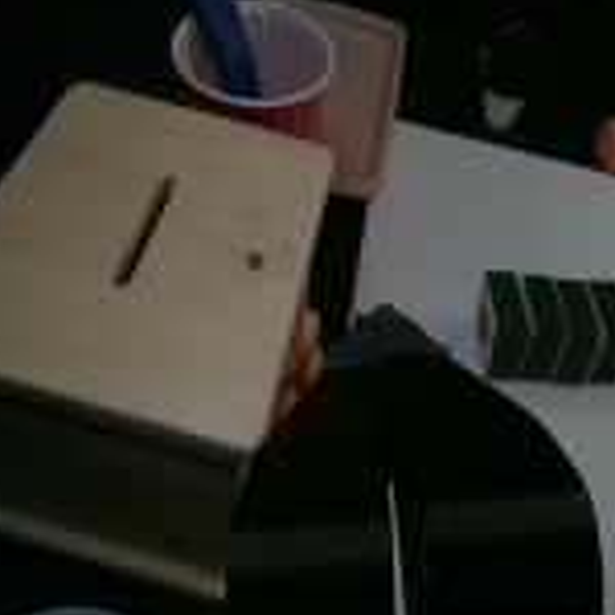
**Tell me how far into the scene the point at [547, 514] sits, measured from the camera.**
Maybe 7.3 centimetres.

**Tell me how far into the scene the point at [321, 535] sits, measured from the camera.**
Maybe 7.8 centimetres.

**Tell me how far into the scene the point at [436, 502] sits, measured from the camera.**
Maybe 7.9 centimetres.

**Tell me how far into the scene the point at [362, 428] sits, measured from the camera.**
Maybe 10.0 centimetres.

